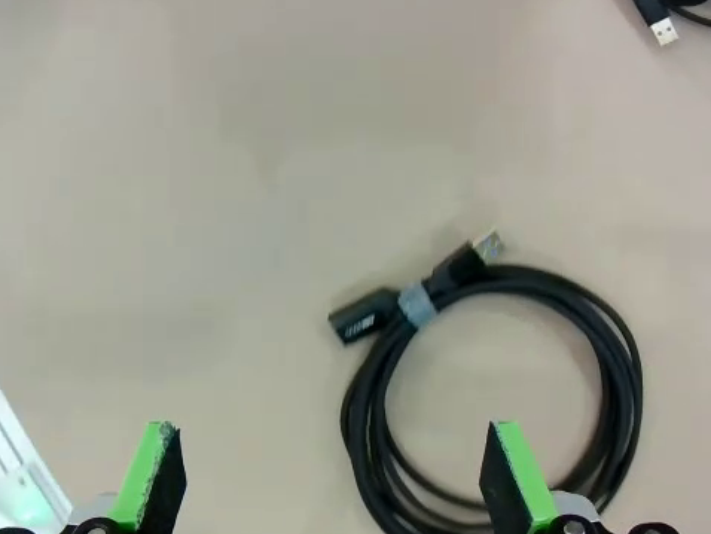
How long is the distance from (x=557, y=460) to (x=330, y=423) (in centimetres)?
11.9

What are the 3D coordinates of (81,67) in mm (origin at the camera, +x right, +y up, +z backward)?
(-150, 115, -263)

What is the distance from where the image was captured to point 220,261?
26.2 cm

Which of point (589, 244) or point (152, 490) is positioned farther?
point (589, 244)

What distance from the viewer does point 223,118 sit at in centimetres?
25.8

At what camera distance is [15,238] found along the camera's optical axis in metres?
0.27

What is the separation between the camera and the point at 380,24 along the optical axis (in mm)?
251

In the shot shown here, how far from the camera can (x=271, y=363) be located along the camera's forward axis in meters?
0.26

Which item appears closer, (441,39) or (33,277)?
(441,39)

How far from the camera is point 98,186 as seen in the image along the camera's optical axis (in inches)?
10.41

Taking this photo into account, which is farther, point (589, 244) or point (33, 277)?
point (33, 277)

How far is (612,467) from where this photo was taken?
24.3 cm

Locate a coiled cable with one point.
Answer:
(621, 385)

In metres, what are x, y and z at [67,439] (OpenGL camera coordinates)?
(-0.167, -0.099, -0.273)

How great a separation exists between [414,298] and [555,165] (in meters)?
0.10

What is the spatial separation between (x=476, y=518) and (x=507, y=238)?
0.14 metres

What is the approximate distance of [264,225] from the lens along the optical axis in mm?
259

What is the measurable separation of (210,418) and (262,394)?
0.03 m
